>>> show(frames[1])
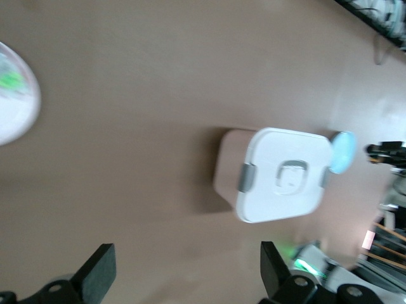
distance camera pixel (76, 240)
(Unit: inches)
21 inches

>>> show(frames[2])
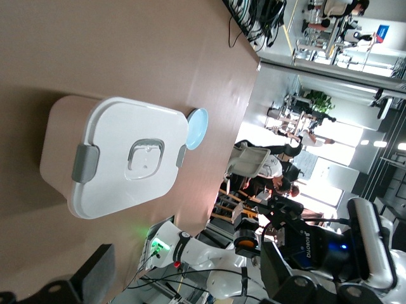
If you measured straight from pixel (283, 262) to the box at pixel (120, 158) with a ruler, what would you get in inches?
16 inches

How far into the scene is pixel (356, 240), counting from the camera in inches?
13 inches

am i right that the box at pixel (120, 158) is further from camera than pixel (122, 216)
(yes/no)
no

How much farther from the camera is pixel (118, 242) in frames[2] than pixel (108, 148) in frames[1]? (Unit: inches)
13 inches

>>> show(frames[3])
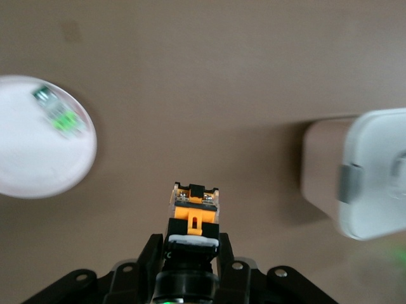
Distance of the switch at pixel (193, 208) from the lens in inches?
5 inches

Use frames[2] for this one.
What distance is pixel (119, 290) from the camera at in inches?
38 inches

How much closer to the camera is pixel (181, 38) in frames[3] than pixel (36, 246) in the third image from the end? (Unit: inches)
3 inches

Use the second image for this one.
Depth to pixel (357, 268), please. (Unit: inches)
12 inches

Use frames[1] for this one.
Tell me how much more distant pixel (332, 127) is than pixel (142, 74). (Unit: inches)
18 inches

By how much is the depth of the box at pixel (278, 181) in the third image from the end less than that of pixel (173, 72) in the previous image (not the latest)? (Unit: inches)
8 inches

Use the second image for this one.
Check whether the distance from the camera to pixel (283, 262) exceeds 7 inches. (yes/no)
no

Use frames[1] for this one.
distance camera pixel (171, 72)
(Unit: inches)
22 inches

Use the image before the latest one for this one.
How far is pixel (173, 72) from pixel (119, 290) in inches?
34 inches

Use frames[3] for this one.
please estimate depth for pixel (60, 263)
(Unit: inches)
17 inches

